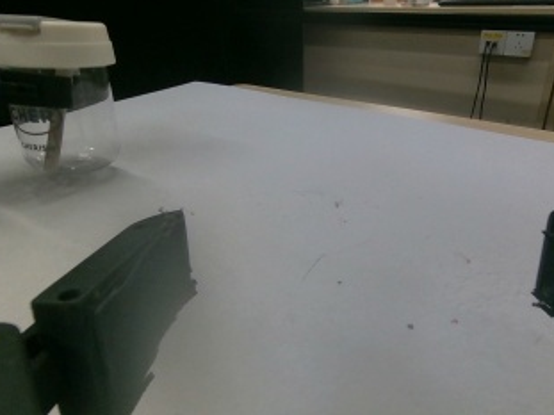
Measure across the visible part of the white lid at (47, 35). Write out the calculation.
Physical size ≈ 3.4 cm
Opposite edges: (46, 68), (48, 18)
Size in pixels = sqrt((48 - 46)^2 + (68 - 18)^2) = 50 px
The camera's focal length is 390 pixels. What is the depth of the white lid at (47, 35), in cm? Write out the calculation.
Depth = focal length * physical size / size in pixels = 390 * 3.4 / 50 = 26.5 cm
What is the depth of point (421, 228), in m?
0.262
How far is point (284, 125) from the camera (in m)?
0.465
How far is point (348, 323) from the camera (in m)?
0.189
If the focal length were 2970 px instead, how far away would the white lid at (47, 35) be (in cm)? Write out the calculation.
Depth = focal length * physical size / size in pixels = 2970 * 3.4 / 50 = 202.0 cm
